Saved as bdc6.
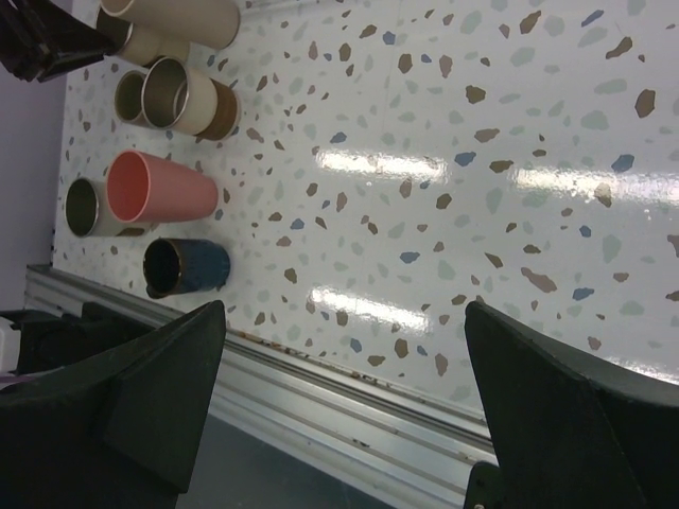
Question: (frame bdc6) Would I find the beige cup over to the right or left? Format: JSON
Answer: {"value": "left"}

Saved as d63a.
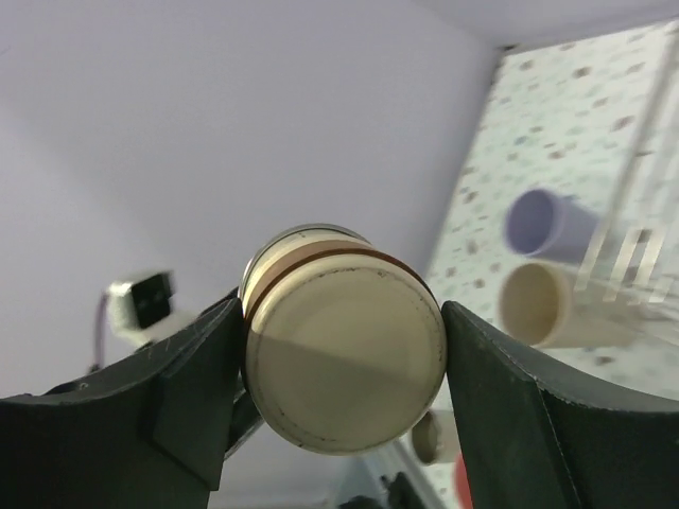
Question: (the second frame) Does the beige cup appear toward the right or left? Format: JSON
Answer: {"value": "right"}

